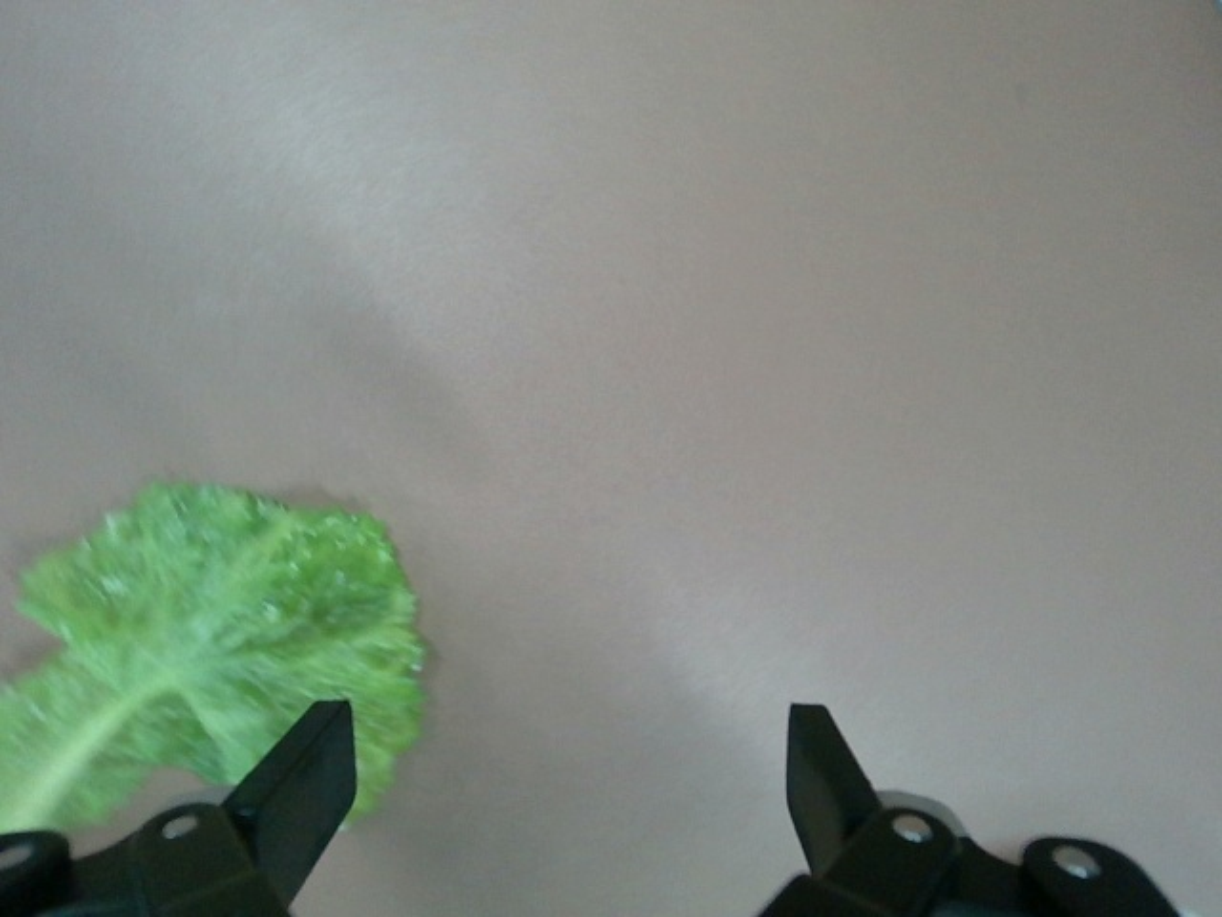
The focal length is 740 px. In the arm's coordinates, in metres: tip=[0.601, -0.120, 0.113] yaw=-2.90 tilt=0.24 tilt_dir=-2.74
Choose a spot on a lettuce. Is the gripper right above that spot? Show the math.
Lettuce: pixel (218, 610)
Going straight down, the gripper lands at: (517, 615)
Offset right in the image ≈ -0.101 m
Offset up in the image ≈ 0.012 m
Image right, in the arm's axes = (cos(yaw), sin(yaw)) = (cos(-2.90), sin(-2.90)) = (-0.971, -0.239)
Image up, in the arm's axes = (-sin(yaw), cos(yaw)) = (0.239, -0.971)
Move = offset right × image right + offset up × image up = -0.101 × (-0.971, -0.239) + 0.012 × (0.239, -0.971) = (0.101, 0.012) m
Target = tip + move = (0.601, -0.120) + (0.101, 0.012) = (0.702, -0.108) m
Length of the move = √(0.101² + 0.012²) = 0.102 m
Lined up (within 0.02 m)? 0.102 ≥ 0.02, so no
